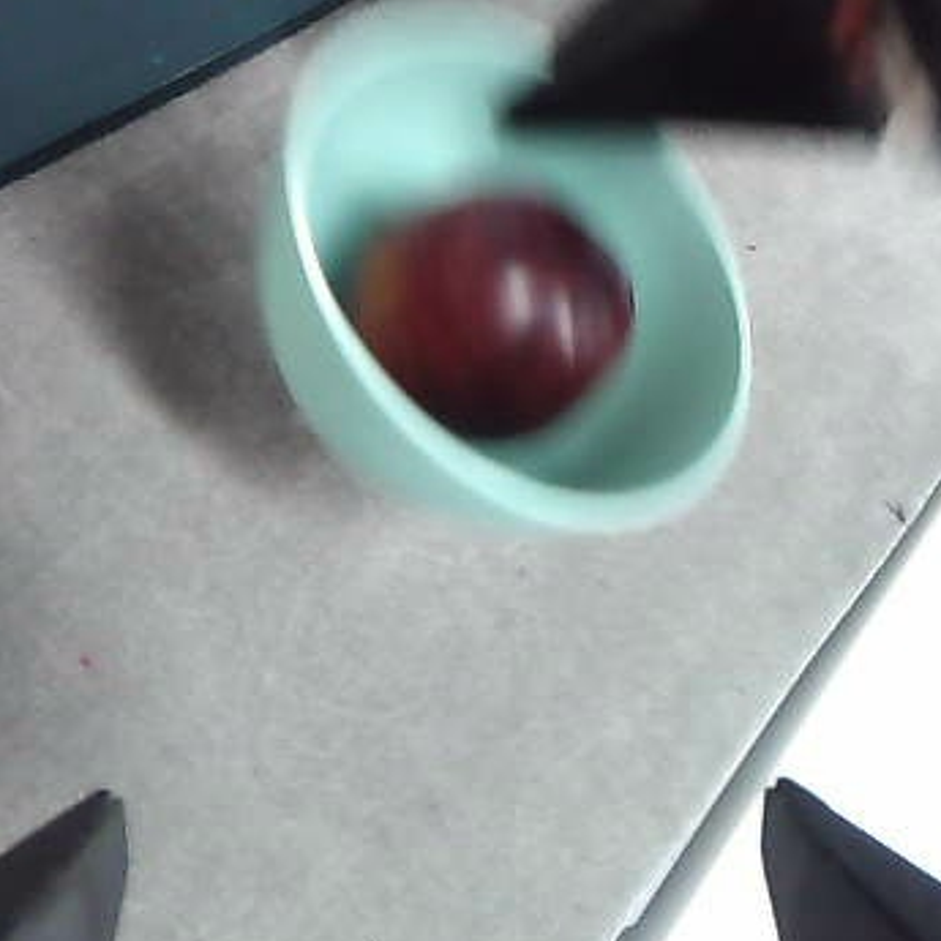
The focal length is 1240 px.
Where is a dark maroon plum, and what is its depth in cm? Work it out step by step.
Location: (492, 304)
Edges: (407, 223), (579, 395)
Size in pixels = sqrt((579 - 407)^2 + (395 - 223)^2) = 243 px
Real size ≈ 5.8 cm
Distance = focal length * real size / size in pixels = 1240 * 5.8 / 243 = 29.6 cm
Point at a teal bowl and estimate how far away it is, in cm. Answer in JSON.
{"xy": [402, 132], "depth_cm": 30.1}
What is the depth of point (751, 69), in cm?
28.1
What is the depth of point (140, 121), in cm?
35.2
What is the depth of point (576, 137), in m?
0.309
